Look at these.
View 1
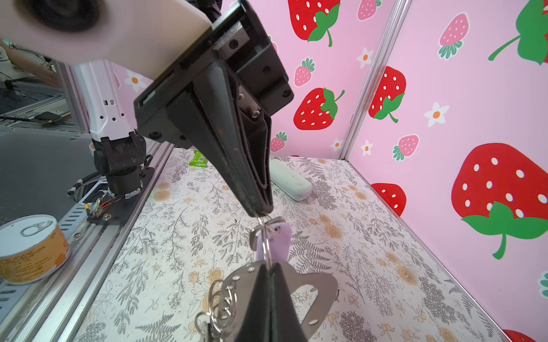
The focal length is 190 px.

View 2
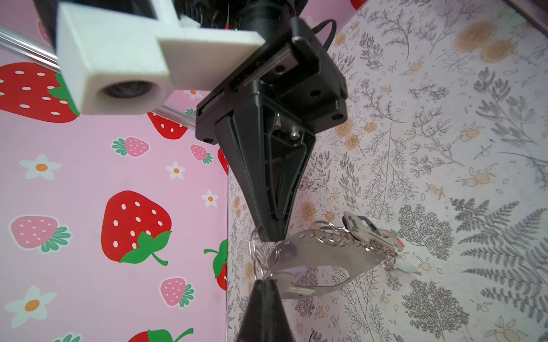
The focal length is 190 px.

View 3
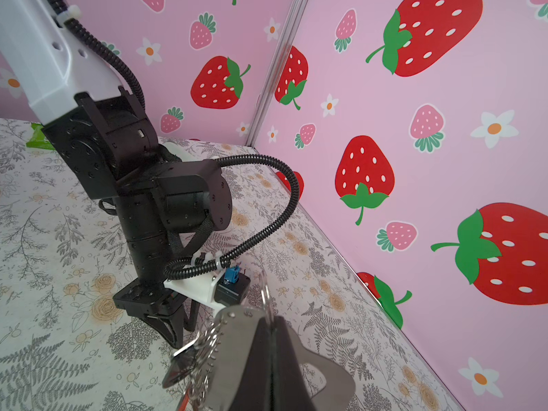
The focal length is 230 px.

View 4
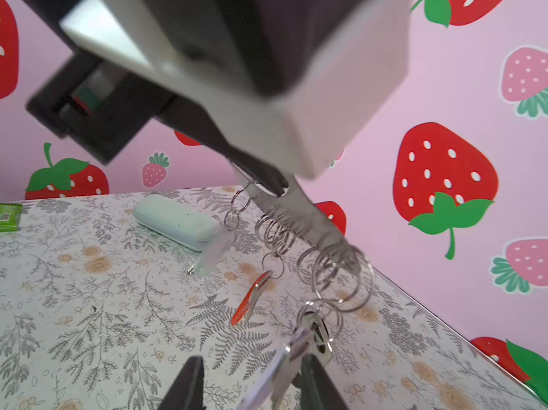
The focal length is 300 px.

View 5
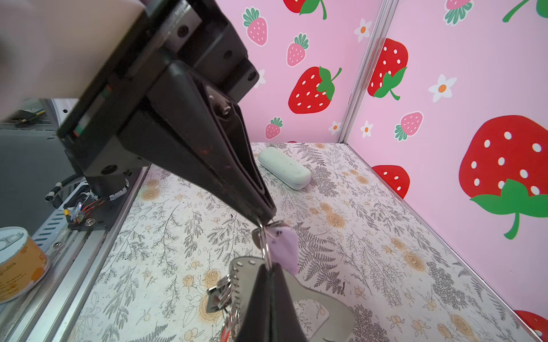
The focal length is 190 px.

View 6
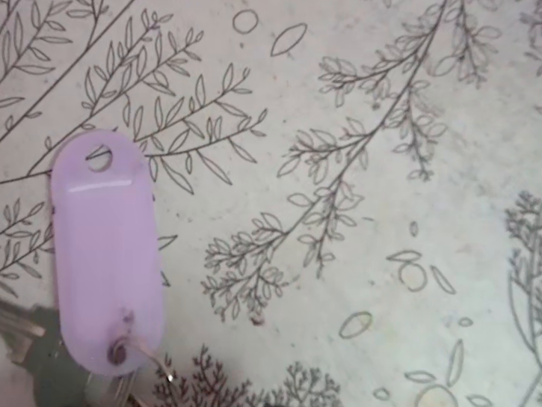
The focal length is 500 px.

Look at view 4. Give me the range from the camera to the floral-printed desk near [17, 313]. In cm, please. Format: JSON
{"result_cm": 35}

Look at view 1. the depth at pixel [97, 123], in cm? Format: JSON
{"result_cm": 36}

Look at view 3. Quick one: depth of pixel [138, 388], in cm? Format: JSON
{"result_cm": 29}

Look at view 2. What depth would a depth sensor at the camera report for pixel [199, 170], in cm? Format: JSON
{"result_cm": 72}

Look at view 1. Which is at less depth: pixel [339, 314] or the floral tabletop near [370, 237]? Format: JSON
{"result": "pixel [339, 314]"}

